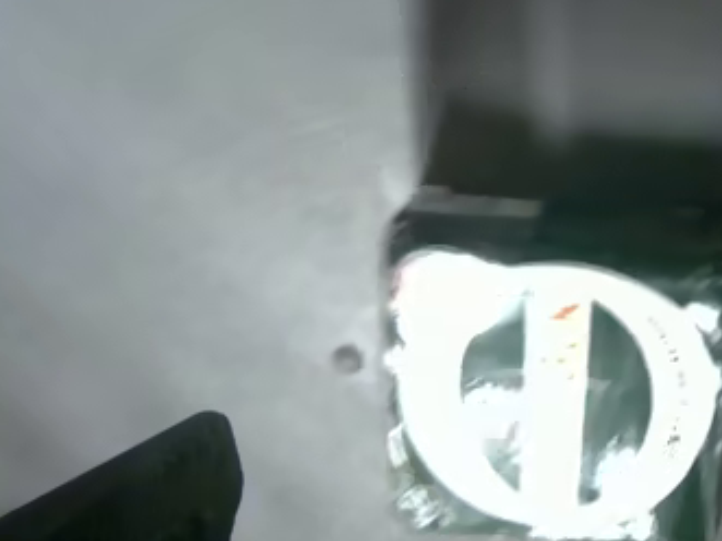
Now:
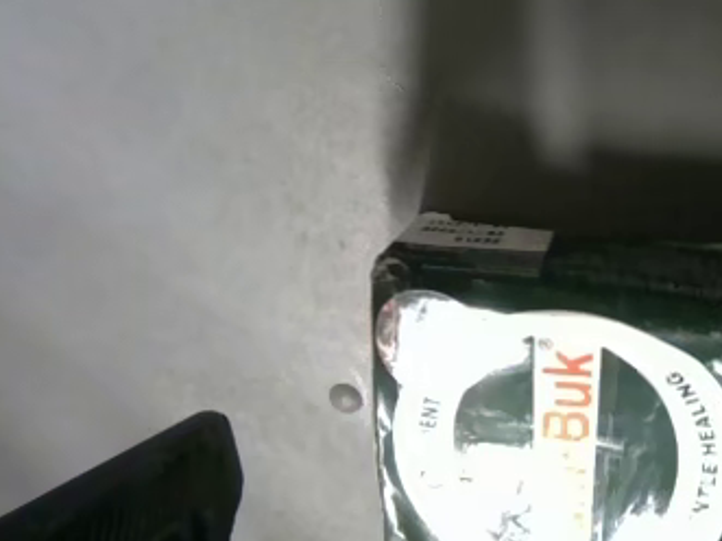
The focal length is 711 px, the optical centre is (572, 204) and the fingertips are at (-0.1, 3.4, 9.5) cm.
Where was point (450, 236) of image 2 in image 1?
[451, 205]
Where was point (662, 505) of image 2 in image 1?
[640, 437]
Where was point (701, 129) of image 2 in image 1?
[672, 112]
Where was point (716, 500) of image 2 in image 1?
[688, 431]
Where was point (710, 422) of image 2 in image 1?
[681, 361]
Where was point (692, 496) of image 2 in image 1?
[666, 428]
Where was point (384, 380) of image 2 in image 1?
[392, 336]
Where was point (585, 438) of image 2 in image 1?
[573, 380]
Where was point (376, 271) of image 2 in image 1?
[389, 235]
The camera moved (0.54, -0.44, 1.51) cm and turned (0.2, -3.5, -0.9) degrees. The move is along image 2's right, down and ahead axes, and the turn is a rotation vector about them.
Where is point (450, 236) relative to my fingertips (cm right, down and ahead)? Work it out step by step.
Same point in image 1: (451, 205)
Lens distortion: small
Corrected for the turn = (451, 205) rotated by (-0.2, 3.5, 0.9) degrees = (495, 206)
Disparity in x = 495 - 450 = 45 px
Pixels from centre = 495 - 572 = -77 px
Depth = (focal length * move right - pixels from centre * move ahead) / disparity = (711 * 0.54 - (-77) * 1.51) / 45 = (383.94 - (-116.27)) / 45 = 500.21 / 45 = 11.1 cm
Right of the camera = (x - centre x) * depth / focal length = (450 - 572) * 11.1 / 711 = -1.9 cm
Down from the camera = (y - centre y) * depth / focal length = (236 - 204) * 11.1 / 711 = 0.5 cm
From the fingertips = (right, down, depth) - fingertips = (-1.9, 0.5, 11.1) - (-0.1, 3.4, 9.5) = (-1.8, -2.9, 1.6) cm
Between the fingers? no
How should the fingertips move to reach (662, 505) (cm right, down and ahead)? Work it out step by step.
Same point in image 1: (640, 437)
Lens distortion: small
Corrected for the turn = (640, 437) rotated by (-0.2, 3.5, 0.9) degrees = (681, 443)
Disparity in y = 443 - 505 = -62 px
Pixels from centre = 443 - 204 = 239 px
Depth = (focal length * move down - pixels from centre * move ahead) / disparity = (711 * (-0.44) - 239 * 1.51) / (-62) = (-312.84 - 360.89) / (-62) = -673.73 / (-62) = 10.9 cm
Right of the camera = (x - centre x) * depth / focal length = (662 - 572) * 10.9 / 711 = 1.4 cm
Down from the camera = (y - centre y) * depth / focal length = (505 - 204) * 10.9 / 711 = 4.6 cm
From the fingertips = (right, down, depth) - fingertips = (1.4, 4.6, 10.9) - (-0.1, 3.4, 9.5) = (1.5, 1.2, 1.4) cm
Between the fingers? maybe
